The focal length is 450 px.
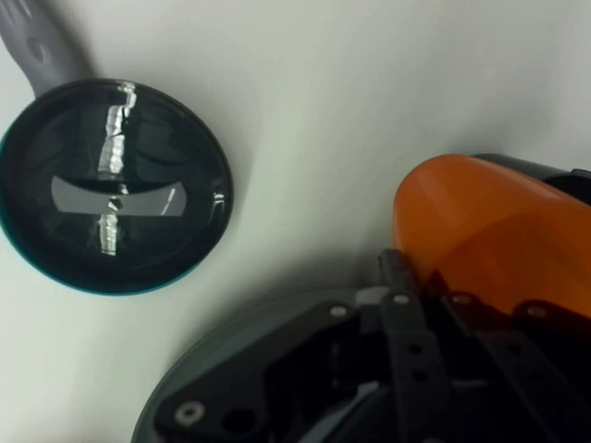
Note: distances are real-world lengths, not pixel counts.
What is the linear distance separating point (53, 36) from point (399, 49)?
0.622 ft

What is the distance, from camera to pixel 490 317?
0.383ft

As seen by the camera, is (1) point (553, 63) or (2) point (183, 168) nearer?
(2) point (183, 168)

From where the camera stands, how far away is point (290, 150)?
28.5 cm

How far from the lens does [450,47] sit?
286mm

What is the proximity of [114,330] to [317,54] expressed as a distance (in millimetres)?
216

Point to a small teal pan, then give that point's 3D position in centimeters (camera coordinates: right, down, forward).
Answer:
(111,239), at (-10.1, 1.0, 25.5)

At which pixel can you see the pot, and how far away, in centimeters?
(589, 191), 24.5 centimeters

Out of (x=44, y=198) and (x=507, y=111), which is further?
(x=507, y=111)

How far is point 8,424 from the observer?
0.302 metres

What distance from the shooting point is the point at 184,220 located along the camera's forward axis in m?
0.258

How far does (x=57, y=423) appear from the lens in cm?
30.9

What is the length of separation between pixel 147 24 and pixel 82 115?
0.204 ft

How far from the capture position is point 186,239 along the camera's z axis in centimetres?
26.4

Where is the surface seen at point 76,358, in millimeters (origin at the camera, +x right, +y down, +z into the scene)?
(-140, 88, 298)

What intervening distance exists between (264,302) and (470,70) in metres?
0.208

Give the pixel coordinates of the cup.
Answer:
(508, 234)

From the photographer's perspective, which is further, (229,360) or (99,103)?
(99,103)

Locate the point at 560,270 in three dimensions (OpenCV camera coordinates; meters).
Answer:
(0.107, 0.020, 0.177)

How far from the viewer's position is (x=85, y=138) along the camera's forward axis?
235mm
